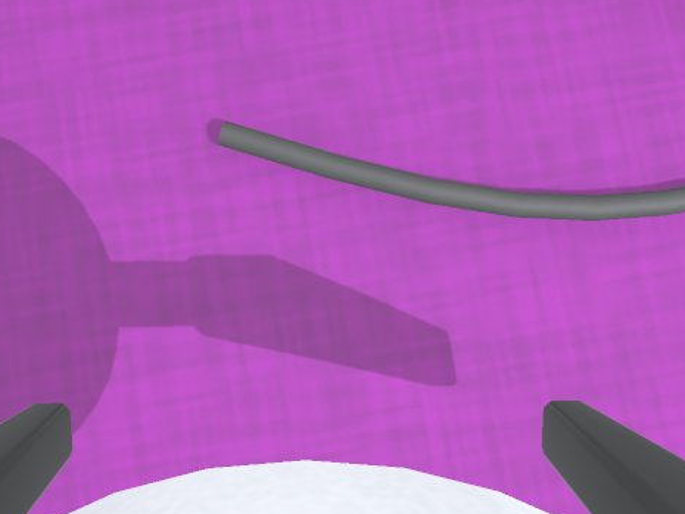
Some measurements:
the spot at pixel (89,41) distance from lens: 0.17 m.
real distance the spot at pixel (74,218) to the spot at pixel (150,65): 0.04 m.
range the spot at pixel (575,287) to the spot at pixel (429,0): 0.08 m.
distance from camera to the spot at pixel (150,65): 0.17 m.
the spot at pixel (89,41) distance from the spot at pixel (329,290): 0.09 m.
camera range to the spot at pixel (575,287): 0.17 m.
